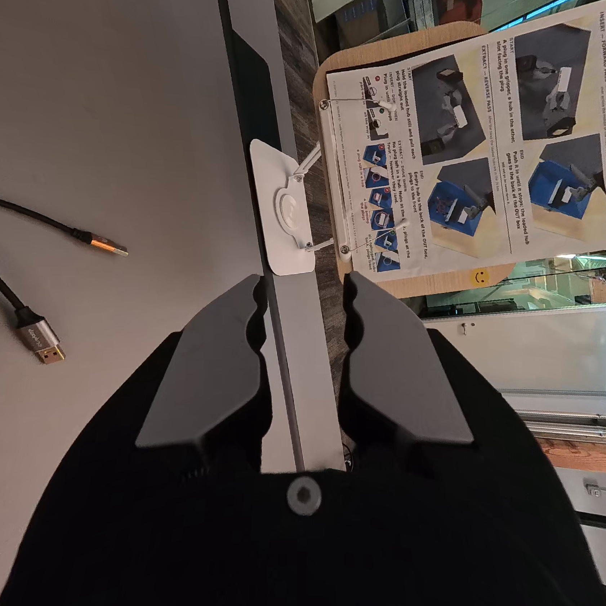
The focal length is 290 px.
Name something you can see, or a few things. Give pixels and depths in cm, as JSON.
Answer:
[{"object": "silver-shelled USB-A plug", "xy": [39, 338], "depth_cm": 20.9}, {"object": "grey table", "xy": [112, 79], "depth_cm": 27.8}, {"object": "wooden board", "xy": [435, 39], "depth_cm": 35.9}, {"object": "orange-gold plug", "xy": [106, 246], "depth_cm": 25.1}]

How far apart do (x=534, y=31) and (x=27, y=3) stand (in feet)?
1.68

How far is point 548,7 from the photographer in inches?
141.66

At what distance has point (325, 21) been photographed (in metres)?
2.98

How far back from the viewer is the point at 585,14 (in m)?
0.32

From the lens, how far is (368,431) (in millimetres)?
71

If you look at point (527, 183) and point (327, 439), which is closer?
point (527, 183)

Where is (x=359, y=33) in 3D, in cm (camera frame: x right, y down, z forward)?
(57.6, -277.2, 287.8)

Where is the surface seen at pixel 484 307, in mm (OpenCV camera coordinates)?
(2470, 57, 3911)

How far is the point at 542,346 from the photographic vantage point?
3.28 m

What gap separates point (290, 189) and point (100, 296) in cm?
38.3

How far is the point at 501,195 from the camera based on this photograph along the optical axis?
35.9 cm

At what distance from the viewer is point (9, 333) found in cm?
20.4

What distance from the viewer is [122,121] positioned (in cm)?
28.4

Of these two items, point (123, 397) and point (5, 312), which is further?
point (5, 312)

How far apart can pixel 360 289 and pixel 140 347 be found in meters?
0.25

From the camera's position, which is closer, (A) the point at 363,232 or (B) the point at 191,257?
(B) the point at 191,257

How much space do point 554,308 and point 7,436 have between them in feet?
13.71
